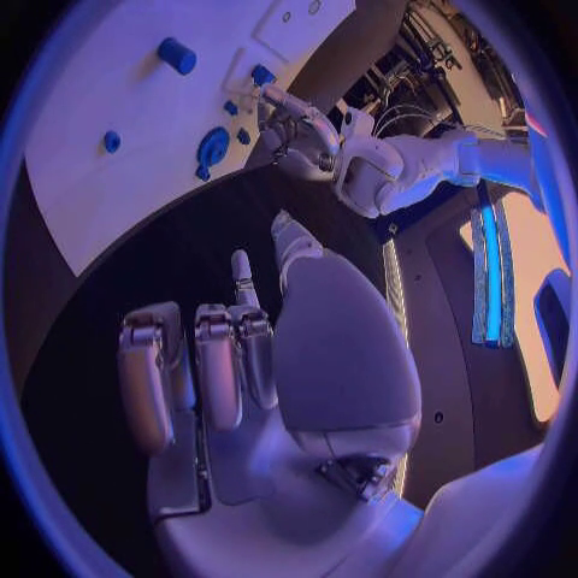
camera-nearest of the point at x=396, y=223 and the point at x=205, y=163:
The point at x=205, y=163
camera-nearest of the point at x=214, y=133 and the point at x=237, y=169:
The point at x=214, y=133
camera-nearest of the point at x=254, y=139 and the point at x=220, y=119:
The point at x=220, y=119
